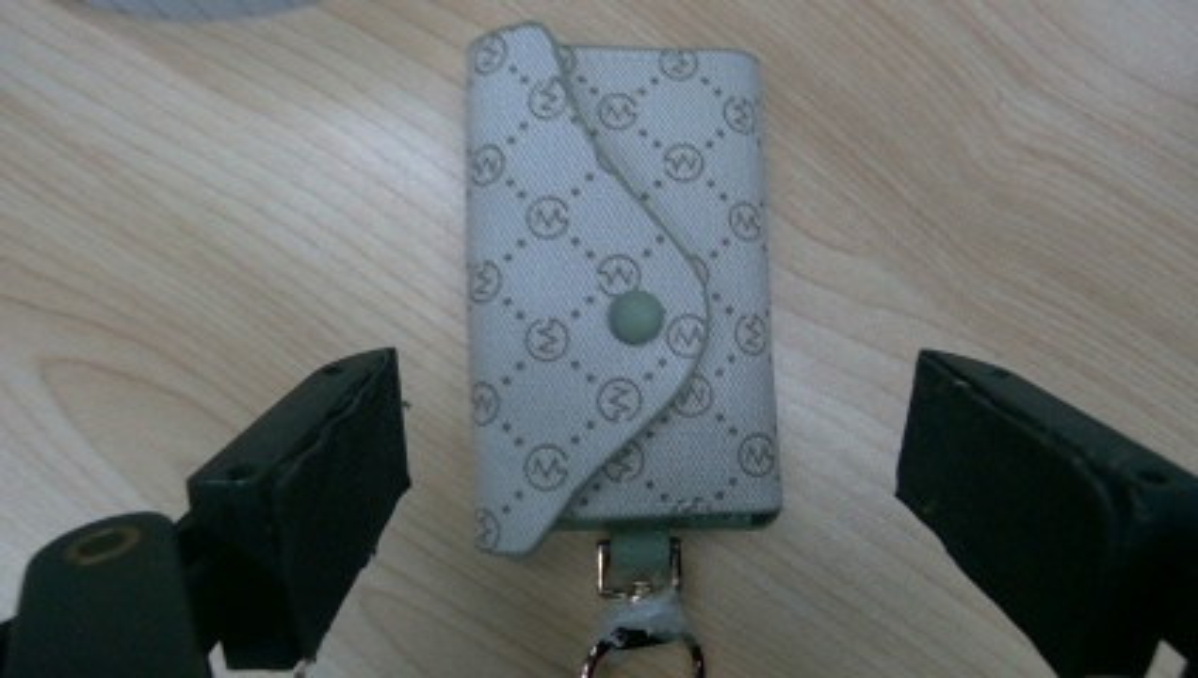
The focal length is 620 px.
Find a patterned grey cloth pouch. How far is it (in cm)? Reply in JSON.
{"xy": [623, 368], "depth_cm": 11.3}
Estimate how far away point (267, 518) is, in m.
0.061
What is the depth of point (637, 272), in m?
0.115
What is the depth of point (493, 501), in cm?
11.7
